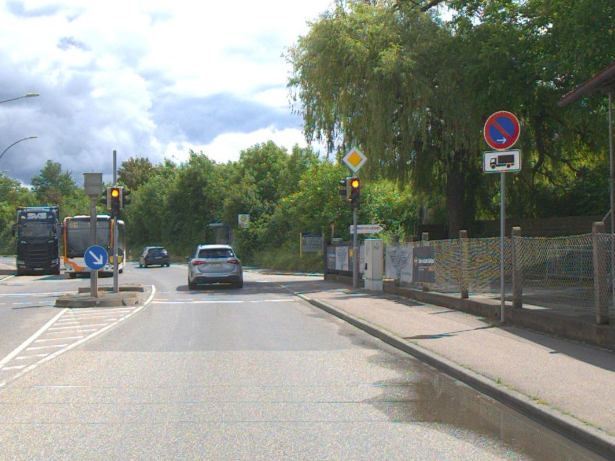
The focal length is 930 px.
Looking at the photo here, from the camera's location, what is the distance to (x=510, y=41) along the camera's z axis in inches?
1220

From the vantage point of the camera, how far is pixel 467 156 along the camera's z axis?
38.9m

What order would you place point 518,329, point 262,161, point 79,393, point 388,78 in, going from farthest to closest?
point 262,161
point 388,78
point 518,329
point 79,393

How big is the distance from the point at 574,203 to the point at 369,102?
10.3 meters

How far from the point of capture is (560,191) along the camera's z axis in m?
40.3

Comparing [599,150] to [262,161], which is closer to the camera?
[599,150]

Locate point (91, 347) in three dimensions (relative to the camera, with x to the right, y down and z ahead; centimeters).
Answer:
(-320, 166, 1375)

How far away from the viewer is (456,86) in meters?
33.7

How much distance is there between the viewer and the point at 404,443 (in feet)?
23.6

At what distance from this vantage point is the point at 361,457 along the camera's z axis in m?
6.68

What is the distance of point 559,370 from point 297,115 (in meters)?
26.5

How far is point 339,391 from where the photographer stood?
968 cm

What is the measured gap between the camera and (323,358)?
1262 cm

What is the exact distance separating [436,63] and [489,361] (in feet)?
75.3

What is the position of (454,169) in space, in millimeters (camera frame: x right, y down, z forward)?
(6022, -2394, 38604)

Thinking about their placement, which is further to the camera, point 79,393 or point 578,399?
point 79,393

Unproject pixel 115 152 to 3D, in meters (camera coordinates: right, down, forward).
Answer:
(-5.99, -2.30, 28.99)

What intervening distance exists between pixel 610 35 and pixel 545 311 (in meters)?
15.8

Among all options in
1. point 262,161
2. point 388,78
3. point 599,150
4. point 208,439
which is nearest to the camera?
point 208,439

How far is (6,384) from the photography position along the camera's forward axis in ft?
32.8

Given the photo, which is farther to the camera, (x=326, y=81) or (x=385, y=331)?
(x=326, y=81)

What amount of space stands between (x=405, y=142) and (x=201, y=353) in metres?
20.8

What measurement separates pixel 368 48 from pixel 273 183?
35.2 meters
